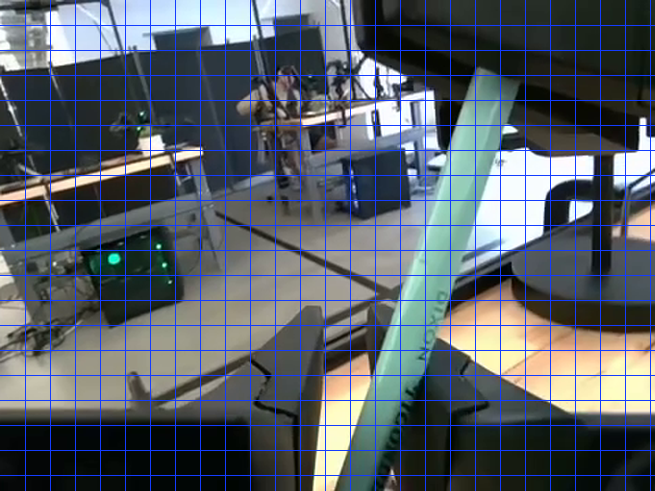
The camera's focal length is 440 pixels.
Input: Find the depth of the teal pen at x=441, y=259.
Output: 0.07 m
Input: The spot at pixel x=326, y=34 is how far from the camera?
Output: 3.83 m
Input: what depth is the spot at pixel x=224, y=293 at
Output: 2.67 m
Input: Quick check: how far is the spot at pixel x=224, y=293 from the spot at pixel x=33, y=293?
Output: 1.16 m
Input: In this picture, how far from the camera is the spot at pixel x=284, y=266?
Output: 2.92 m
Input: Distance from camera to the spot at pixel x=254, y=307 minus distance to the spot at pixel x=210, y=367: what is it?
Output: 0.48 m
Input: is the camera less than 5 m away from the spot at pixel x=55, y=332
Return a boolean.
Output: true
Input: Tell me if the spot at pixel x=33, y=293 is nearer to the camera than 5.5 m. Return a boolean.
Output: true
